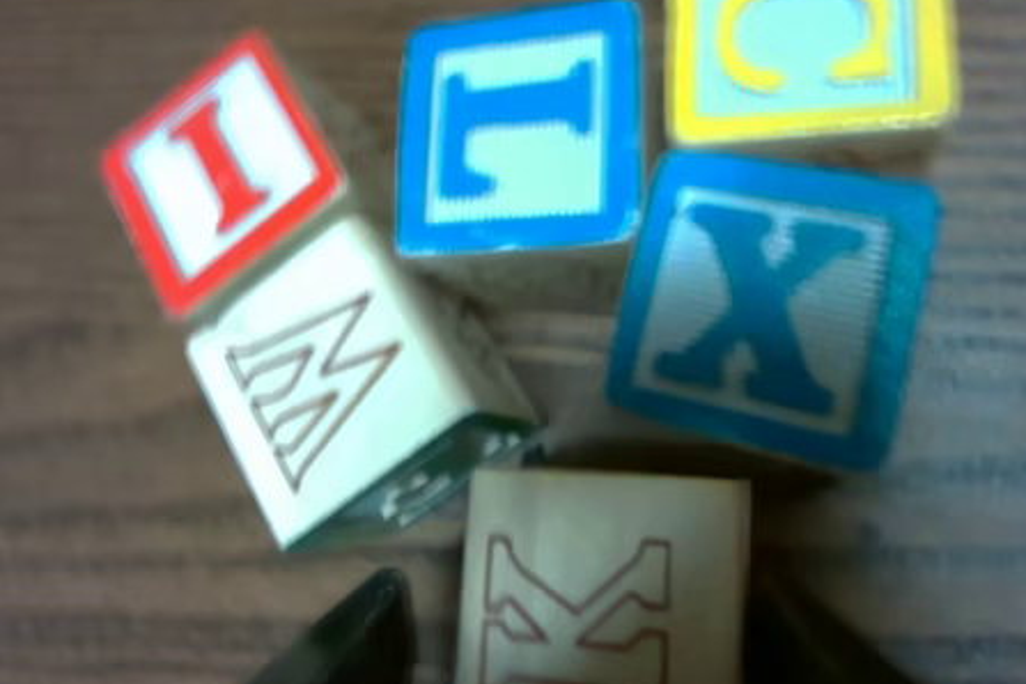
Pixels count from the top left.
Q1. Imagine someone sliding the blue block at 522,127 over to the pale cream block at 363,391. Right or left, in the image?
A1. left

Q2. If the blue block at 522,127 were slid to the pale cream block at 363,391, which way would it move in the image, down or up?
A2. down

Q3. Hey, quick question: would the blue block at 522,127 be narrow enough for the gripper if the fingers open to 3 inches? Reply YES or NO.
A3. YES

